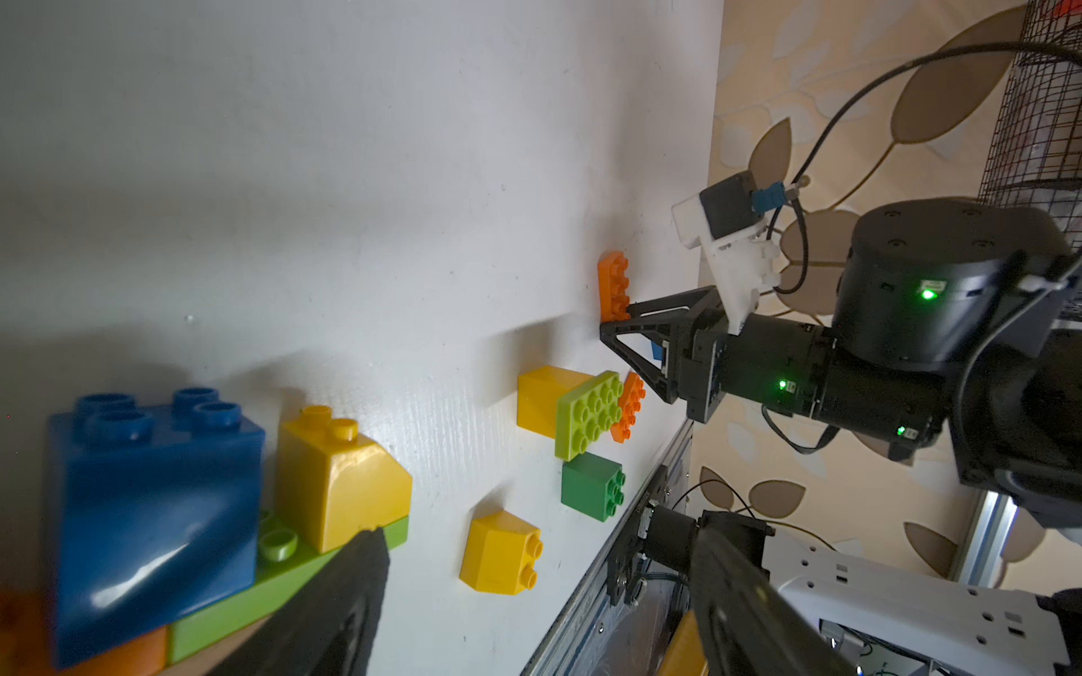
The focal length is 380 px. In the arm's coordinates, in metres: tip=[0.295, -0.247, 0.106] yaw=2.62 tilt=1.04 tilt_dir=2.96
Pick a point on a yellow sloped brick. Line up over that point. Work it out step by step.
Yellow sloped brick: pixel (339, 474)
Spot straight below the gripper: (393, 482)
Offset right in the picture ≈ -0.017 m
Offset up in the picture ≈ 0.010 m
Picture right, in the arm's axes = (cos(yaw), sin(yaw)) = (cos(2.62), sin(2.62)) = (-0.867, 0.498)
Picture up, in the arm's axes = (-sin(yaw), cos(yaw)) = (-0.498, -0.867)
Move = offset right * picture right + offset up * picture up = -0.017 * (-0.867, 0.498) + 0.010 * (-0.498, -0.867) = (0.010, -0.017) m
Goal = tip + move = (0.295, -0.247) + (0.010, -0.017) = (0.305, -0.264) m
Distance to move = sqrt(0.010^2 + (-0.017)^2) = 0.01972 m
Already lined up (within 0.02 m)? 0.01972 < 0.02, so yes
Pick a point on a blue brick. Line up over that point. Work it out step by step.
Blue brick: pixel (152, 503)
Spot straight below the gripper: (393, 482)
Offset right in the picture ≈ -0.055 m
Offset up in the picture ≈ 0.021 m, after correcting for the viewing angle (in raw pixels, the point is below the landing spot)
Picture right, in the arm's axes = (cos(yaw), sin(yaw)) = (cos(2.62), sin(2.62)) = (-0.867, 0.498)
Picture up, in the arm's axes = (-sin(yaw), cos(yaw)) = (-0.498, -0.867)
Move = offset right * picture right + offset up * picture up = -0.055 * (-0.867, 0.498) + 0.021 * (-0.498, -0.867) = (0.037, -0.046) m
Goal = tip + move = (0.295, -0.247) + (0.037, -0.046) = (0.332, -0.293) m
Distance to move = sqrt(0.037^2 + (-0.046)^2) = 0.059 m
Already lined up (within 0.02 m)? 0.059 >= 0.02, so no
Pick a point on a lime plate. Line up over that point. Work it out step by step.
Lime plate: pixel (245, 609)
Spot straight below the gripper: (393, 482)
Offset right in the picture ≈ -0.042 m
Offset up in the picture ≈ -0.013 m
Picture right, in the arm's axes = (cos(yaw), sin(yaw)) = (cos(2.62), sin(2.62)) = (-0.867, 0.498)
Picture up, in the arm's axes = (-sin(yaw), cos(yaw)) = (-0.498, -0.867)
Move = offset right * picture right + offset up * picture up = -0.042 * (-0.867, 0.498) + (-0.013) * (-0.498, -0.867) = (0.043, -0.010) m
Goal = tip + move = (0.295, -0.247) + (0.043, -0.010) = (0.338, -0.257) m
Distance to move = sqrt(0.043^2 + (-0.010)^2) = 0.044 m
Already lined up (within 0.02 m)? 0.044 >= 0.02, so no
